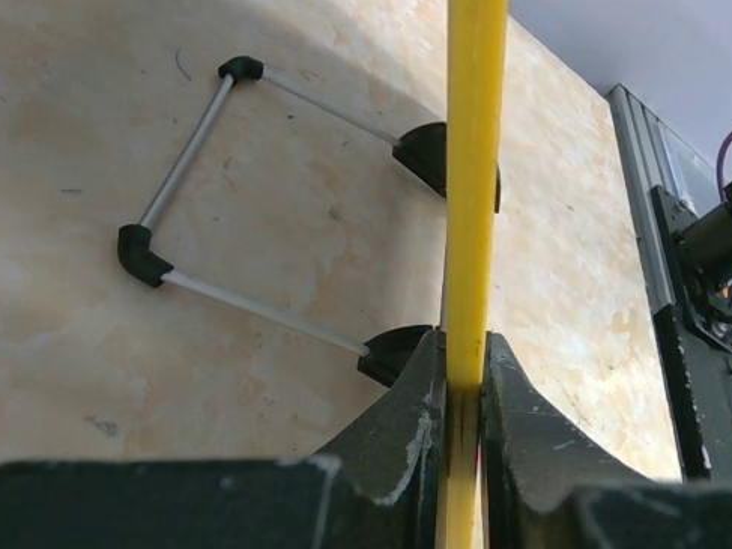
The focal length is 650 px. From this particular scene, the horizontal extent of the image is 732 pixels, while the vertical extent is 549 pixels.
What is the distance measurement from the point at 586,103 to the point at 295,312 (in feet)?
1.694

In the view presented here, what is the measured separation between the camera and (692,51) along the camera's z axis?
73.2 cm

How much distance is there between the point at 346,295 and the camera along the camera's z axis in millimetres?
301

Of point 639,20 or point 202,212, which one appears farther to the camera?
point 639,20

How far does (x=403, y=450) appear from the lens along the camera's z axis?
90 millimetres

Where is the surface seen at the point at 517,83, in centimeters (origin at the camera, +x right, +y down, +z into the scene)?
(14.0, -17.7, 58.3)

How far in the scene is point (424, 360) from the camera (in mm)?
135

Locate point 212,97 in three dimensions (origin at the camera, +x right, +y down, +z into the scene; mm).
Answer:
(-72, -85, 324)

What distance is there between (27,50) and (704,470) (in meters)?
0.424

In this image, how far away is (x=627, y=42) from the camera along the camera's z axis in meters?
0.744

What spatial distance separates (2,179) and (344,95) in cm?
20.7

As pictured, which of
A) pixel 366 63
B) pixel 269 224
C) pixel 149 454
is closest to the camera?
pixel 149 454

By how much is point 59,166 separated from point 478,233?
0.694 ft

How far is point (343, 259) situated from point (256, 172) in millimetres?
57

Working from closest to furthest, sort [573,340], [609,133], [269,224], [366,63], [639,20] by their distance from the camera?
1. [269,224]
2. [573,340]
3. [366,63]
4. [609,133]
5. [639,20]

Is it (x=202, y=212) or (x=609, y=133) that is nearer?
(x=202, y=212)

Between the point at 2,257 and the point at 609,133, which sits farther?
the point at 609,133

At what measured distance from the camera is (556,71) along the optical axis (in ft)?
2.205

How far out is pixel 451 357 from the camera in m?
0.109

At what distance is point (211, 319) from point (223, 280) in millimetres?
19

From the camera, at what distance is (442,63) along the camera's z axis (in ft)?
1.656

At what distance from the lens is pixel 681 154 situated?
2.513 ft

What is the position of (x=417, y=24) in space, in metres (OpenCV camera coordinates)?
(0.042, -0.201, 0.518)
